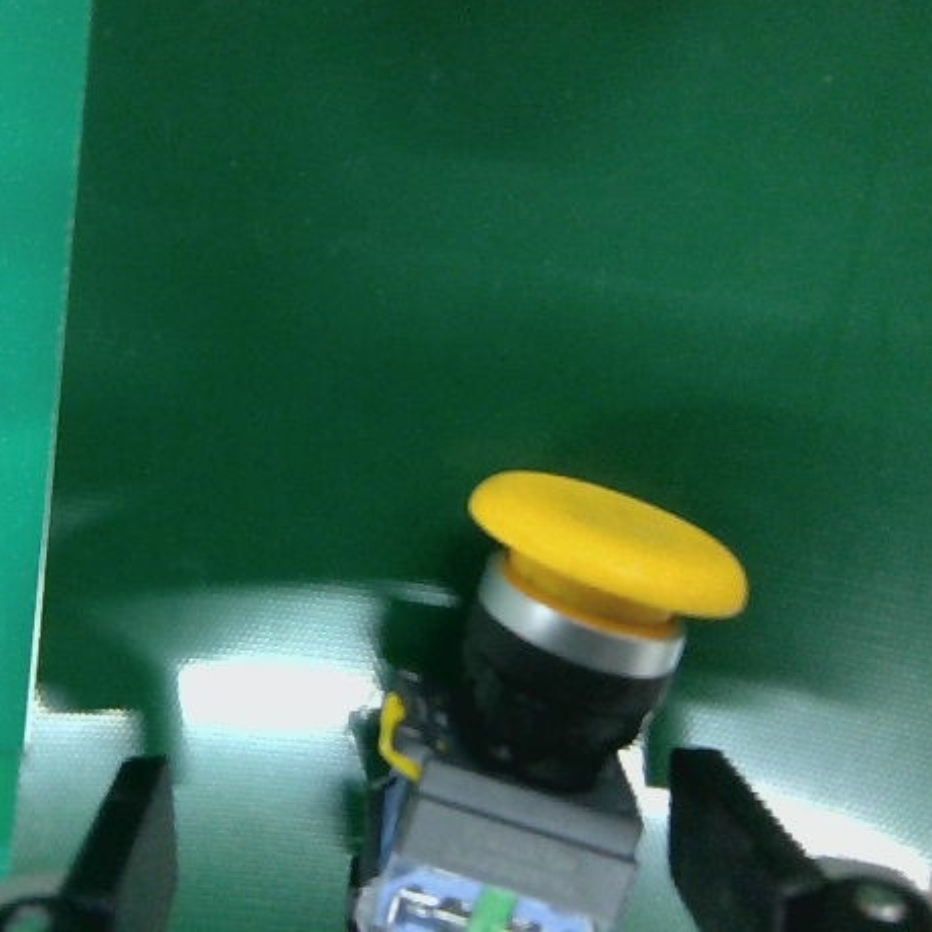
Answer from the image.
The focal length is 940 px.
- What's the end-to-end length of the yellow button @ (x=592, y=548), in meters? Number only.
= 0.04
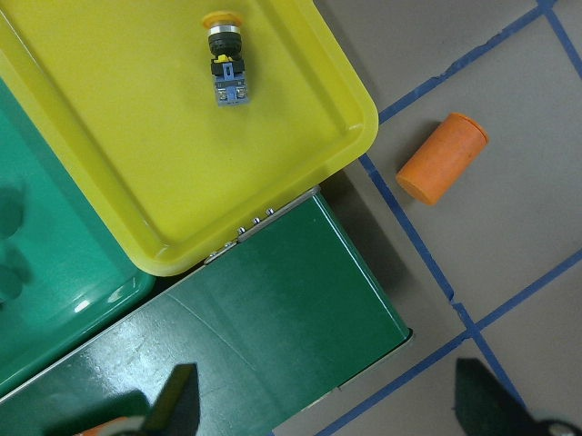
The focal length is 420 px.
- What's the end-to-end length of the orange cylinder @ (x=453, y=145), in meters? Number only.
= 0.09
